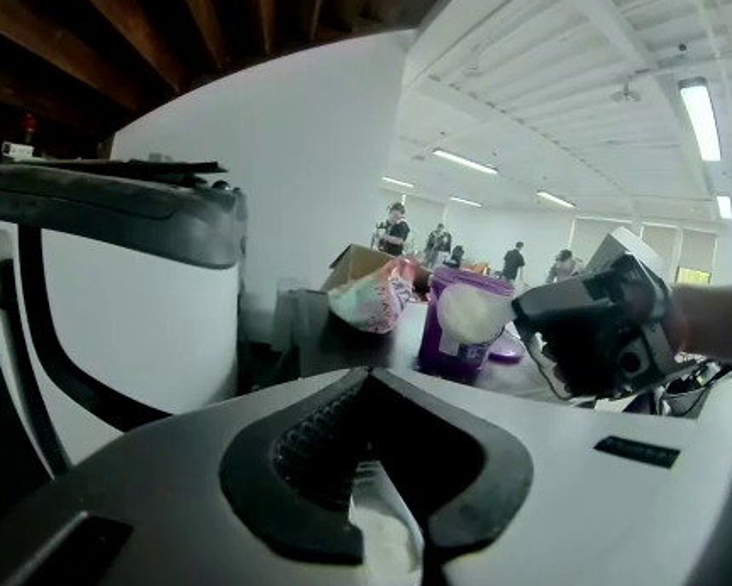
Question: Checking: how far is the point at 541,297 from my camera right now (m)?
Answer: About 0.18m.

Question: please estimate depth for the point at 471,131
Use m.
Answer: About 2.81m.

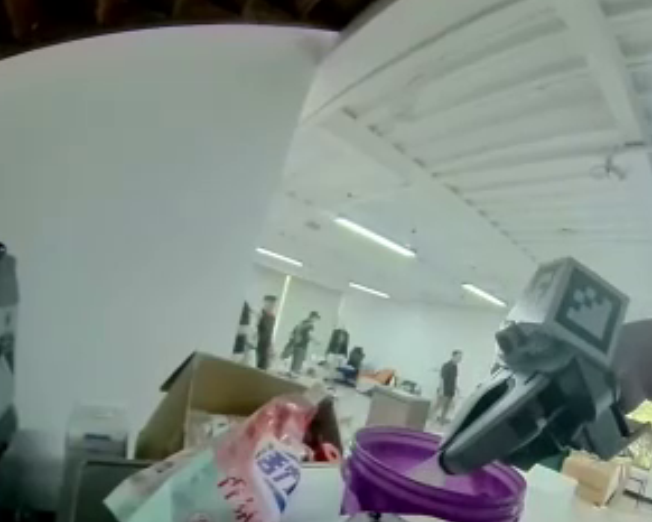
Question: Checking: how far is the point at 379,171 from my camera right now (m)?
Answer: About 2.84m.

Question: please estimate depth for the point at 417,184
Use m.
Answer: About 2.90m.

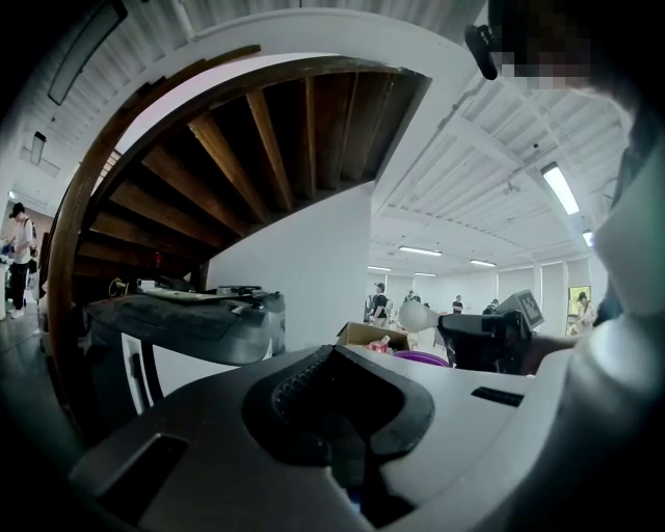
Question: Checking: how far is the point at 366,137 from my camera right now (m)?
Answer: About 1.05m.

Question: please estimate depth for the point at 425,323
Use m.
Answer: About 0.20m.

